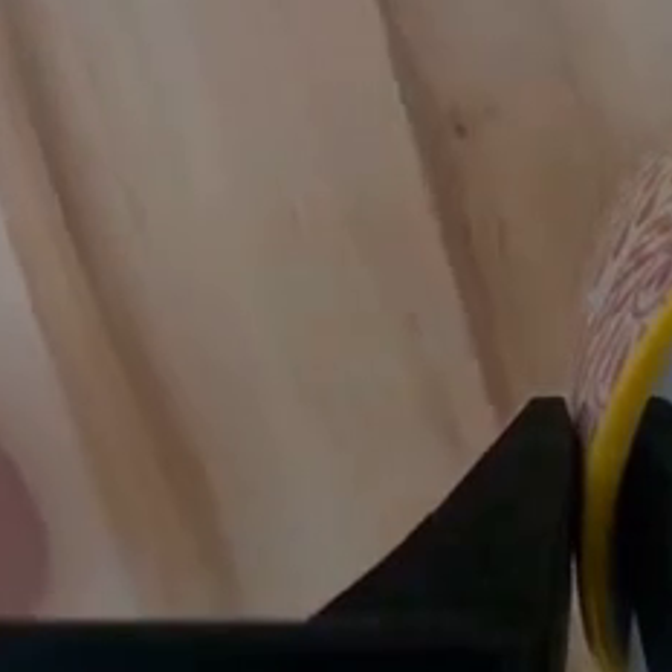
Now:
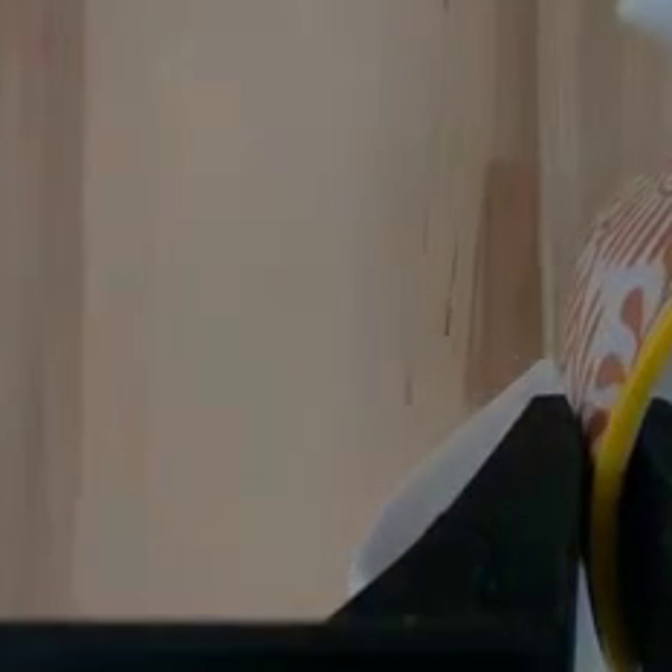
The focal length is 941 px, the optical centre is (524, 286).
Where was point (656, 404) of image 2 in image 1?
on the gripper
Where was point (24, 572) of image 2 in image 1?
out of view
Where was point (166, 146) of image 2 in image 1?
out of view
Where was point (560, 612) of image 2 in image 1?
on the gripper
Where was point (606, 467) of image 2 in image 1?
on the gripper
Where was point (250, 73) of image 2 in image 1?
out of view
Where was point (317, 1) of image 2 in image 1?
out of view
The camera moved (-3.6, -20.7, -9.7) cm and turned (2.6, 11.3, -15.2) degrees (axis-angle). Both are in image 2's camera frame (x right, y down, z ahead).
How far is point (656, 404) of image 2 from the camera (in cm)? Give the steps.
Same point in image 1: it moves with the camera, so can't triangulate
Estimated depth ≈ 10.2 cm
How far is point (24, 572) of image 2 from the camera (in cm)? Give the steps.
Same point in image 1: out of view, so can't triangulate
Estimated depth ≈ 26.5 cm
